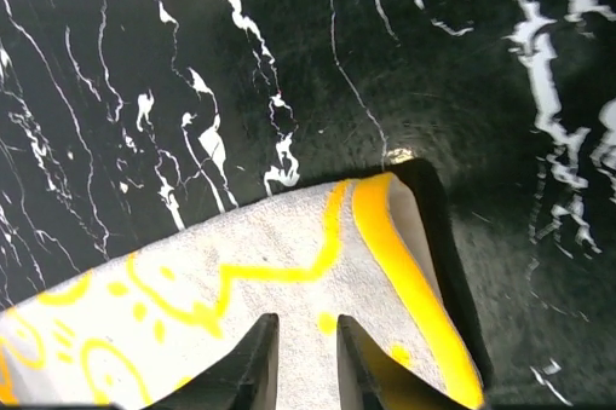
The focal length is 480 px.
1. In image terms, is the towel at (224, 296) left of the end effector?
yep
2. Forward distance along the tool axis, fingertips to the towel at (224, 296)?
roughly 6.9 centimetres
